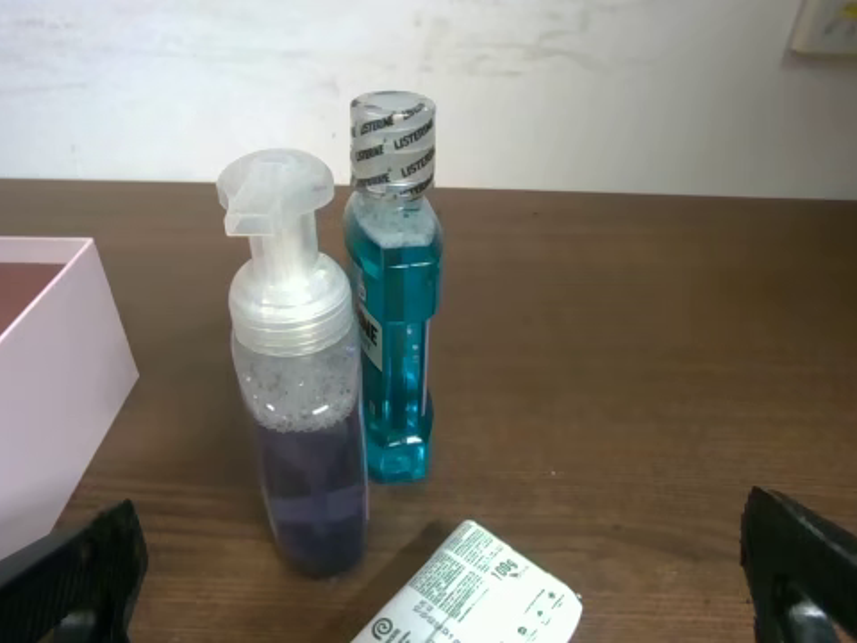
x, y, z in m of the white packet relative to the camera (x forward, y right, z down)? (0.207, 0.021, 0.100)
